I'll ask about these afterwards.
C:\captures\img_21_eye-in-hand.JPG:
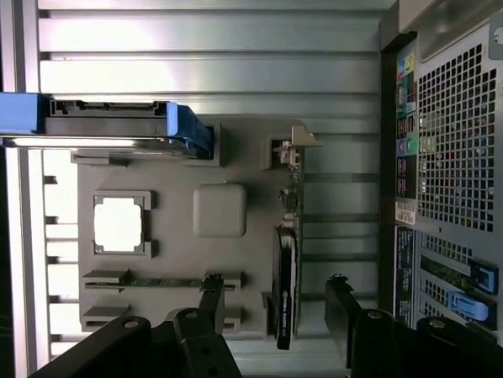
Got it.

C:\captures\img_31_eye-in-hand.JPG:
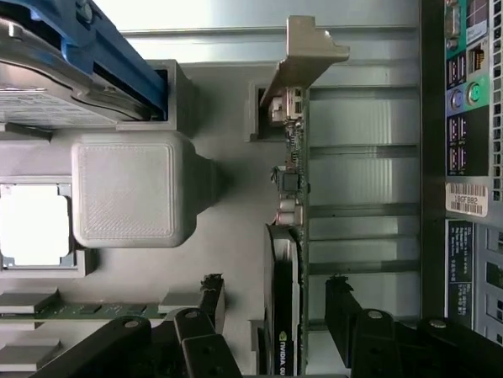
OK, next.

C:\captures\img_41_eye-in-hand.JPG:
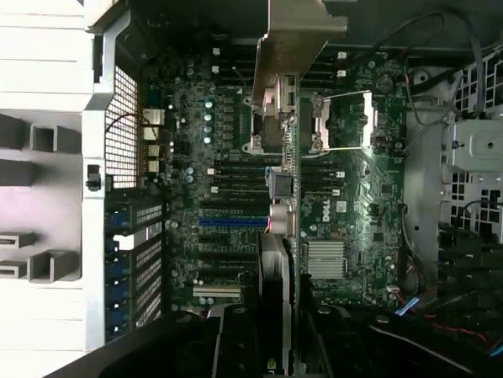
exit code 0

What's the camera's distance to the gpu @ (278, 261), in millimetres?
about 131 millimetres
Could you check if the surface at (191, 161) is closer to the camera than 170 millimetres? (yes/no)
no
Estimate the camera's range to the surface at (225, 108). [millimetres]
about 387 millimetres
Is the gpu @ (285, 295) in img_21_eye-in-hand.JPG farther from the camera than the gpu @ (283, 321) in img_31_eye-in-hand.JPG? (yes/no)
yes
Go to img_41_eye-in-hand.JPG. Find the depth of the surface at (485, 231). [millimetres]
about 340 millimetres
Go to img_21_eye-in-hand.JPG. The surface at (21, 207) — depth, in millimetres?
about 328 millimetres
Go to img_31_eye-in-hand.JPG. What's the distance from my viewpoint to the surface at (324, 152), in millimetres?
about 223 millimetres
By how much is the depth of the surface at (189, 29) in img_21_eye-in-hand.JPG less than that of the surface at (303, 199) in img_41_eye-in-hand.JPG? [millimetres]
74 millimetres
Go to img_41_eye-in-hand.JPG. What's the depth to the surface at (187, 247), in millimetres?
about 397 millimetres
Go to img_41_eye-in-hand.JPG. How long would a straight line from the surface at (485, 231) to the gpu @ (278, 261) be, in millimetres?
about 315 millimetres
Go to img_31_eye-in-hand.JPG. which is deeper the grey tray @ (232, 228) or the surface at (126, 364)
the grey tray @ (232, 228)
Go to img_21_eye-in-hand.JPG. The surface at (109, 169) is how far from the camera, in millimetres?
about 320 millimetres
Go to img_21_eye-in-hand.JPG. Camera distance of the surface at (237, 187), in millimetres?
about 181 millimetres
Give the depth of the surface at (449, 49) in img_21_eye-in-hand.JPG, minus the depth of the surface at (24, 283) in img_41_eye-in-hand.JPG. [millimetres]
-199 millimetres
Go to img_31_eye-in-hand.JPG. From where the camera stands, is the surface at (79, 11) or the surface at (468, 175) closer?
the surface at (79, 11)
